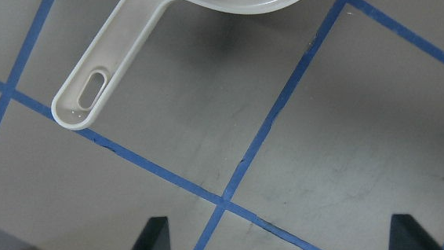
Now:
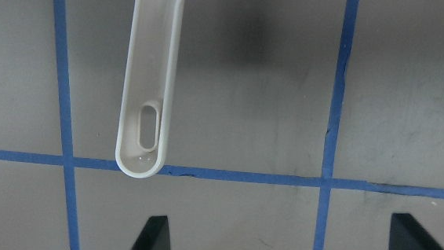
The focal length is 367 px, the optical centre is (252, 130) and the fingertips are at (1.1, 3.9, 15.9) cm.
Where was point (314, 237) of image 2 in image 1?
[194, 246]
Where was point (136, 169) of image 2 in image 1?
[64, 119]
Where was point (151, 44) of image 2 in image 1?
[126, 26]
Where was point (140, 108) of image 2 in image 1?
[92, 73]
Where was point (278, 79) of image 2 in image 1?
[219, 101]
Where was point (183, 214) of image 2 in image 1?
[90, 181]
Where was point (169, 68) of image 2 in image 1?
[131, 51]
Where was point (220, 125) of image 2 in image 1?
[156, 118]
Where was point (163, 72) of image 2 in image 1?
[125, 52]
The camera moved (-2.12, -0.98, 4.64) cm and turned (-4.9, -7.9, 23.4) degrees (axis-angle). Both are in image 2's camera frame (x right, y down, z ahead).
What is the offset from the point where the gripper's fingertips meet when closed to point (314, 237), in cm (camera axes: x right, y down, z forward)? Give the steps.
Same point in image 1: (194, 246)
Lens distortion: small
Corrected for the turn = (194, 246) rotated by (4.9, 7.9, -23.4) degrees = (288, 216)
Disparity in x = 288 − 314 = -26 px
Pixels from centre = 288 − 252 = 36 px
Depth = (focal length × move right − pixels from centre × move ahead) ÷ disparity = (367 × (-2.12) − 36 × 4.64) ÷ (-26) = (-778.04 − 167.04) ÷ (-26) = -945.08 ÷ (-26) = 36.3 cm
Right of the camera = (x − centre x) × depth ÷ focal length = (314 − 252) × 36.3 ÷ 367 = 6.1 cm
Down from the camera = (y − centre y) × depth ÷ focal length = (237 − 130) × 36.3 ÷ 367 = 10.6 cm
Offset = (right, down, depth) − fingertips = (6.1, 10.6, 36.3) − (1.1, 3.9, 15.9) = (5.0, 6.7, 20.4) cm
Between the fingers? no
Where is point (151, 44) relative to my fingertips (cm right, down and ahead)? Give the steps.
Same point in image 1: (126, 26)
Lens distortion: small, but the shift is too small to rely on once the turn is undone
Depth by eye ≈ 23.7 cm
Right of the camera = (x − centre x) × depth ÷ focal length = (151 − 252) × 23.7 ÷ 367 = -6.5 cm
Down from the camera = (y − centre y) × depth ÷ focal length = (44 − 130) × 23.7 ÷ 367 = -5.6 cm
Offset = (right, down, depth) − fingertips = (-6.5, -5.6, 23.7) − (1.1, 3.9, 15.9) = (-7.6, -9.5, 7.8) cm
Between the fingers? no
